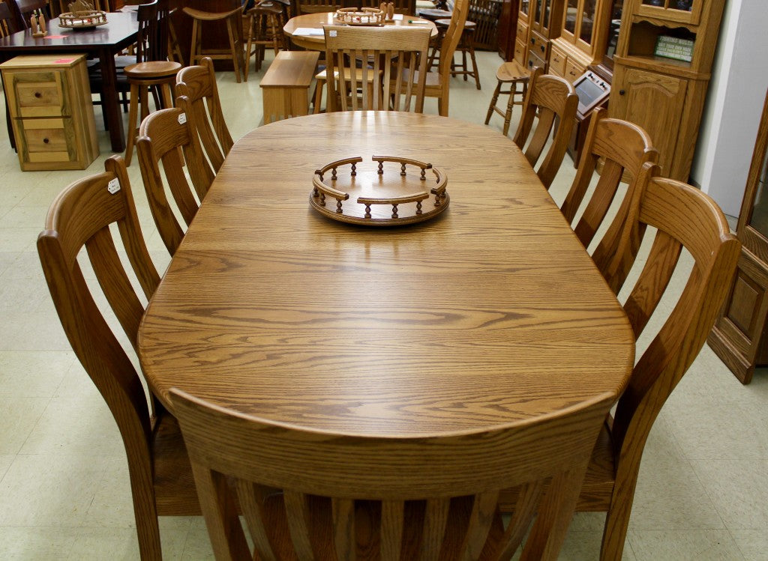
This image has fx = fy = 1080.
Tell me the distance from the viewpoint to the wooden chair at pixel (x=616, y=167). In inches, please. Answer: 121.9
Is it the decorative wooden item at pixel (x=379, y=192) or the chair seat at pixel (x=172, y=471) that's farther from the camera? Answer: decorative wooden item
